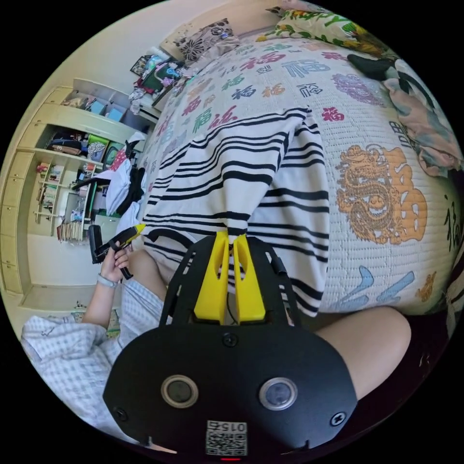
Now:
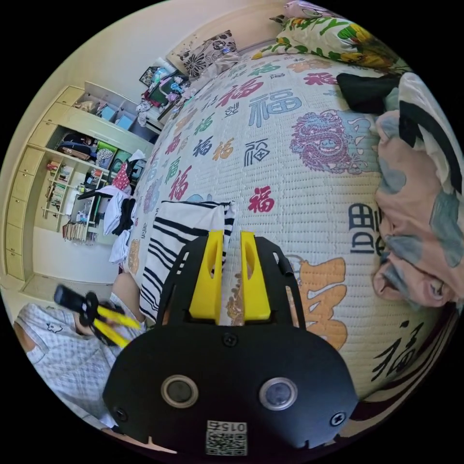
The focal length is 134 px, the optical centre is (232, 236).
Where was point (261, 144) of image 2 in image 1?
[312, 86]
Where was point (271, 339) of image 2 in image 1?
on the gripper
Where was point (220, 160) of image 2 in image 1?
[274, 96]
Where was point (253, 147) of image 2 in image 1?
[305, 87]
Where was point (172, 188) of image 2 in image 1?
[210, 129]
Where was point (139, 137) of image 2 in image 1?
[131, 128]
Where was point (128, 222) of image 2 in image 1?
[138, 192]
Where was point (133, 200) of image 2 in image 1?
[142, 169]
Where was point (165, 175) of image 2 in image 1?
[190, 128]
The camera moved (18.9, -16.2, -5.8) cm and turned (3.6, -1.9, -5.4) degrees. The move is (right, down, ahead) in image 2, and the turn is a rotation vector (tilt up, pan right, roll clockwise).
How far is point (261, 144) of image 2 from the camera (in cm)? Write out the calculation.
In image 1: (312, 86)
Lens distortion: too large to triangulate
Estimated depth ≈ 25.1 cm
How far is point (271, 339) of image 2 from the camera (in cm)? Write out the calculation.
In image 1: it moves with the camera, so can't triangulate
Estimated depth ≈ 4.4 cm
